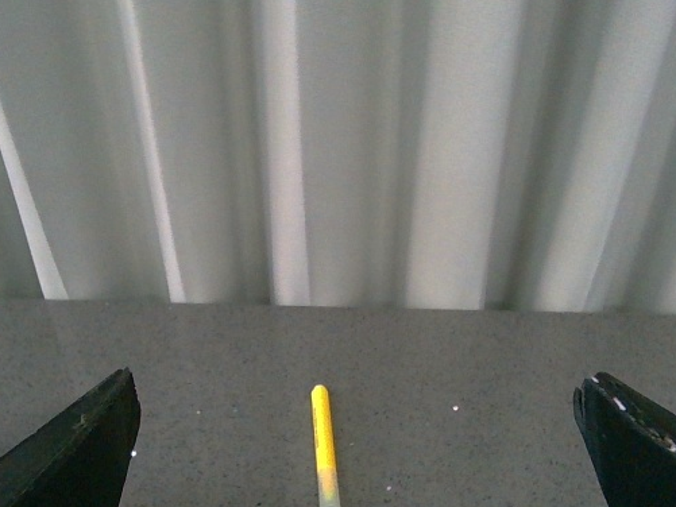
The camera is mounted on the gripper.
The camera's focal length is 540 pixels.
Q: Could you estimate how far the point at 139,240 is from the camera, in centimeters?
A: Around 67.9 cm.
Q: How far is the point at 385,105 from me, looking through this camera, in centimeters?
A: Maybe 58.1 cm.
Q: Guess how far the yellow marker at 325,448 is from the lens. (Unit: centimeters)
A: 44.1 cm from the camera.
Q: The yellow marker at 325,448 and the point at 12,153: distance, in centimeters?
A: I'd say 43.9 cm.
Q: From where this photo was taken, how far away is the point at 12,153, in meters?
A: Somewhere near 0.545 m.
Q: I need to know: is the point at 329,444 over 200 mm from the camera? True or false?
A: true
